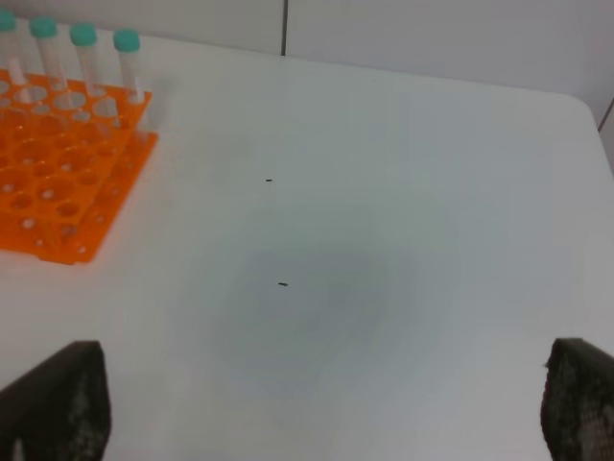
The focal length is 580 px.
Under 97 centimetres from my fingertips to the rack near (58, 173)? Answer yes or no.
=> Yes
